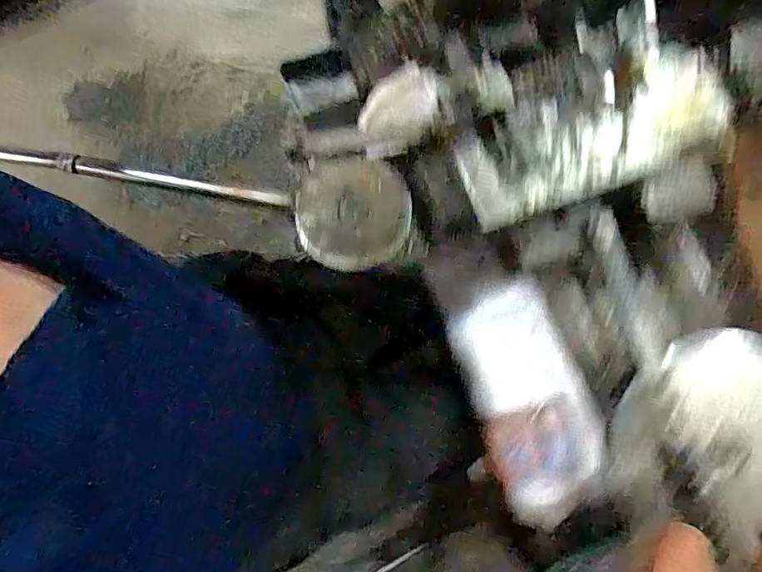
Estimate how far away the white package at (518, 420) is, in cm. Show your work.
Endpoints: (481, 292), (574, 508)
True span: about 25.5 cm
Span in pixels = sqrt((574 - 481)^2 + (508 - 292)^2) = 235 px
Focal length: about 520 px
Depth = focal length * true span / span in pixels = 520 * 25.5 / 235 = 56.4 cm
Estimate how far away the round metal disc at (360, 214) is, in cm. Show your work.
Endpoints: (293, 213), (412, 213)
True span: about 10.5 cm
Span in pixels = 412 - 293 = 119 px
Depth = focal length * true span / span in pixels = 520 * 10.5 / 119 = 45.9 cm
